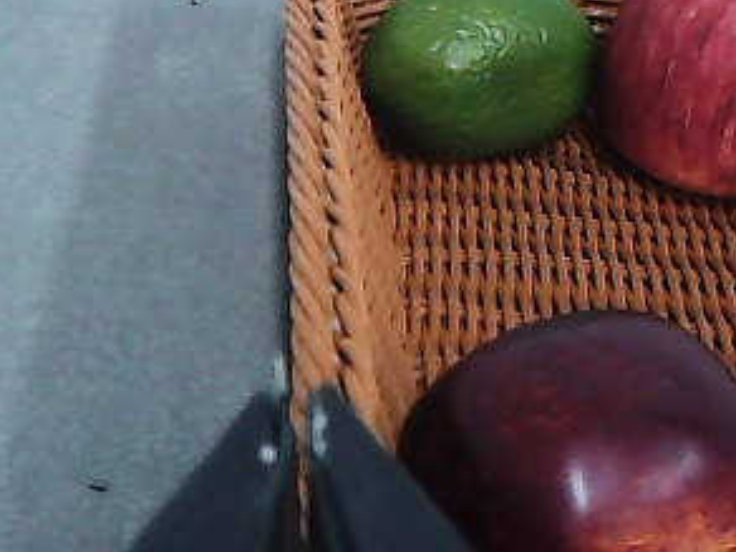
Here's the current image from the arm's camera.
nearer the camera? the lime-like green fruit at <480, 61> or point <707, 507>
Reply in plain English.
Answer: Of the lime-like green fruit at <480, 61> and point <707, 507>, the shallower in depth is point <707, 507>.
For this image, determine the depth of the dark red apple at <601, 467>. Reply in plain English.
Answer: Measured from the camera, the dark red apple at <601, 467> is 0.197 m away.
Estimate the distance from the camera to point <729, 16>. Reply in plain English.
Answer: From where the picture was taken, point <729, 16> is about 0.326 m away.
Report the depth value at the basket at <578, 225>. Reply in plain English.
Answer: From the lens, the basket at <578, 225> is about 0.349 m away.
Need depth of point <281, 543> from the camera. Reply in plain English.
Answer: In camera coordinates, point <281, 543> has a depth of 0.107 m.
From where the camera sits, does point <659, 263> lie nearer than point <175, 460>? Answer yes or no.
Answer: no
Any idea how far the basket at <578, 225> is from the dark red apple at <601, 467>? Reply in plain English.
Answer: The real-world distance between the basket at <578, 225> and the dark red apple at <601, 467> is approximately 0.161 m.
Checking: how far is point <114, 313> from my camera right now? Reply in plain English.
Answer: The distance between the camera and point <114, 313> comes out to 0.303 m.
